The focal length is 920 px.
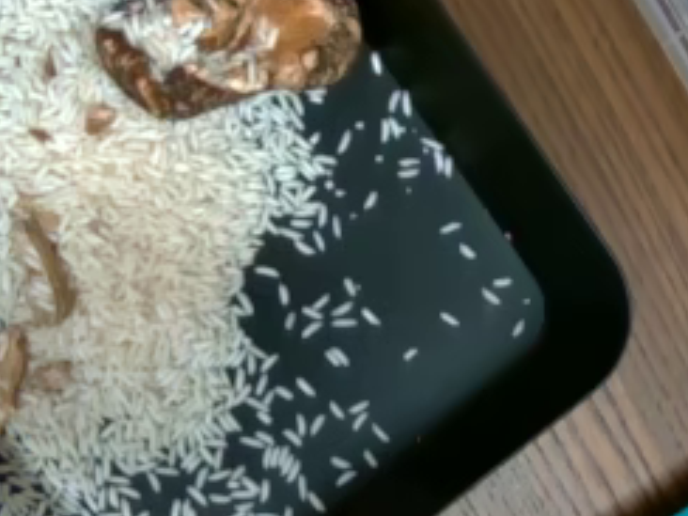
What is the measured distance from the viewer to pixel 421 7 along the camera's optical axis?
9.59 inches

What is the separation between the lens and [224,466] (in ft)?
0.86

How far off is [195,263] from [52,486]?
73mm

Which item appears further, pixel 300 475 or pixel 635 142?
pixel 635 142

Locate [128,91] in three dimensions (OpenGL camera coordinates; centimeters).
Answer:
(-5.5, 4.2, -24.9)

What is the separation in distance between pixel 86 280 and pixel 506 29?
0.14 meters

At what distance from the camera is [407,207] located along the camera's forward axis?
272 mm

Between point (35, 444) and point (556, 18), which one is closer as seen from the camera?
point (35, 444)

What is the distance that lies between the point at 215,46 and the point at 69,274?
74 mm

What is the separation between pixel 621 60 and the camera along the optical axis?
0.28m

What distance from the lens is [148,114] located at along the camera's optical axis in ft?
0.87

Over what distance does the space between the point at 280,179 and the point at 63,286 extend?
0.218ft

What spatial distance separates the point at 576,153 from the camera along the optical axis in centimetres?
28.2

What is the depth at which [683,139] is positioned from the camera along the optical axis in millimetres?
286

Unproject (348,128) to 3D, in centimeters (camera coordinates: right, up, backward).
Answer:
(0.2, 3.7, -27.1)

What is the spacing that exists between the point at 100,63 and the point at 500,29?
11.6 centimetres

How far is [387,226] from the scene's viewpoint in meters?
0.27

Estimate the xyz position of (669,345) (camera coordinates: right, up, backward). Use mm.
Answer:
(104, -28, -281)

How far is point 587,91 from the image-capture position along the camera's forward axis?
0.28 metres

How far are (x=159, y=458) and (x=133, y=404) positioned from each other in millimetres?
17
